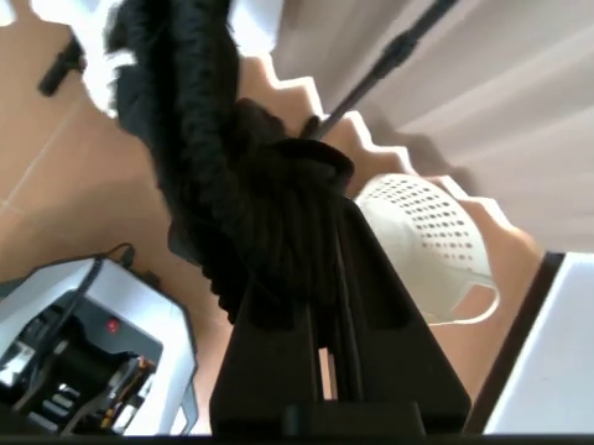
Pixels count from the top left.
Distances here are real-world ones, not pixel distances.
What is the distance between the point at (x=161, y=256) and the point at (x=581, y=419), measured point to point? Roughly is fine. Don't use digits. Answer: one hundred twenty-four centimetres
Depth to the point at (x=4, y=339), please. Roughly is fine. Don't use digits. Answer: eighty-six centimetres
If you measured from the camera, would the point at (x=288, y=288) or the point at (x=99, y=172) be closer? Answer: the point at (x=288, y=288)
For this image, determine the depth of the point at (x=0, y=247). Roughly is fine. Don't use digits. Answer: one hundred eleven centimetres
Can you tell how far the point at (x=35, y=245) is from the camera? Roughly is fine. Don't use digits. Answer: one hundred thirteen centimetres
Measure how far the point at (x=288, y=288) and the point at (x=35, y=245) are from each other. Roughly is fine. Don't use digits. Answer: one hundred twenty-nine centimetres
